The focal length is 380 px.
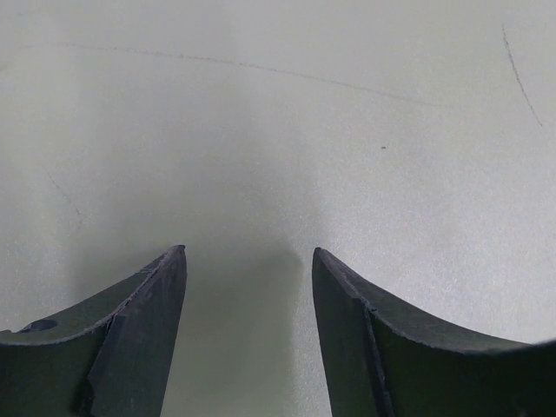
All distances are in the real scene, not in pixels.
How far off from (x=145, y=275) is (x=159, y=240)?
0.152ft

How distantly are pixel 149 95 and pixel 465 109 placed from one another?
0.489 feet

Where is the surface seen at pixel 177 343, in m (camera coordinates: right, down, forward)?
(-0.041, 0.054, 0.148)

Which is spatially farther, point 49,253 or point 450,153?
point 450,153

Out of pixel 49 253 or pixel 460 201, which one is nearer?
pixel 49 253

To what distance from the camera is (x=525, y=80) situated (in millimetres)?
198

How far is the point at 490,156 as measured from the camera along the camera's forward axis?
187mm

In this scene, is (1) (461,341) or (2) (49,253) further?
(2) (49,253)

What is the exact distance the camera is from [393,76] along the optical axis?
7.24 inches

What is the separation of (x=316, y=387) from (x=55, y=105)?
0.162m

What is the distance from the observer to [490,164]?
186mm

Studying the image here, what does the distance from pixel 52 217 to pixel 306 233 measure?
105 millimetres

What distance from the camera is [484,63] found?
19.5cm

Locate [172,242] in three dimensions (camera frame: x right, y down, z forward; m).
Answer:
(-0.044, 0.014, 0.153)

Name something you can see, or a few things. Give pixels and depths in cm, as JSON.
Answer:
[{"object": "scuffed shell", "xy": [248, 113], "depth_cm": 16.7}]

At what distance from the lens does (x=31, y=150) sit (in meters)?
0.148

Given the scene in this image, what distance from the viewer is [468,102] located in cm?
18.9

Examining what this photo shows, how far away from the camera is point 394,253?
0.557 feet
